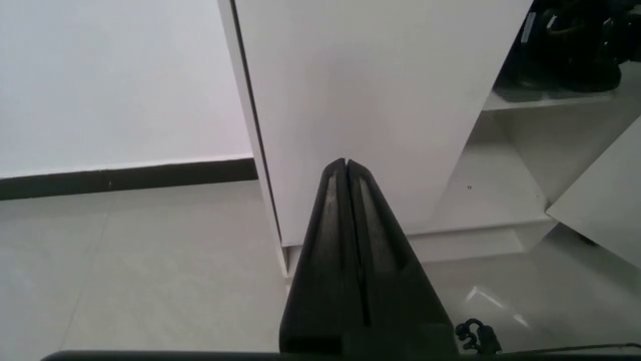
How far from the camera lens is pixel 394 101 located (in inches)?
10.85

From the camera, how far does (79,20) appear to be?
1.346 ft

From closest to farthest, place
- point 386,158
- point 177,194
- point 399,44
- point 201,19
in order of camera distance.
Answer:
point 399,44 < point 386,158 < point 201,19 < point 177,194

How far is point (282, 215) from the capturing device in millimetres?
383

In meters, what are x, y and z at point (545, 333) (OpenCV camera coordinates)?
(0.349, 0.229, 0.495)

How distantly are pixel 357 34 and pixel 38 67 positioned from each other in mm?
474

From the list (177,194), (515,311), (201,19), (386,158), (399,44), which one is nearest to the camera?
(399,44)

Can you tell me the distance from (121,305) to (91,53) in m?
0.377

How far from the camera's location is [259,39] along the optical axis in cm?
22.2

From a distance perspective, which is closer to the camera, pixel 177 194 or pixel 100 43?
pixel 100 43

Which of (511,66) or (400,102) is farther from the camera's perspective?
(511,66)

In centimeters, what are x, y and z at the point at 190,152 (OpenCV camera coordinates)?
(-22.8, -5.6, 58.3)

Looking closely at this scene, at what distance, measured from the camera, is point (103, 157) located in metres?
0.573

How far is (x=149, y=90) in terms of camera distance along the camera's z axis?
488 millimetres

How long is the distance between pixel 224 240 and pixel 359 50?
436 mm

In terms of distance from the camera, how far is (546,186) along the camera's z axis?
465mm

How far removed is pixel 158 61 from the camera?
45.8 centimetres

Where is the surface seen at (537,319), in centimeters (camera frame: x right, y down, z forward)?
(34.4, 21.2, 50.6)

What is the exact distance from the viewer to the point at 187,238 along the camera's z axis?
577 mm

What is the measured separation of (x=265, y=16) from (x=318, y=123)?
9.9cm

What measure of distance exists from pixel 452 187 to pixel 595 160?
16.9 centimetres

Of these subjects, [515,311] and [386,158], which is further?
[515,311]

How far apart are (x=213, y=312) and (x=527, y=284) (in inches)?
20.24
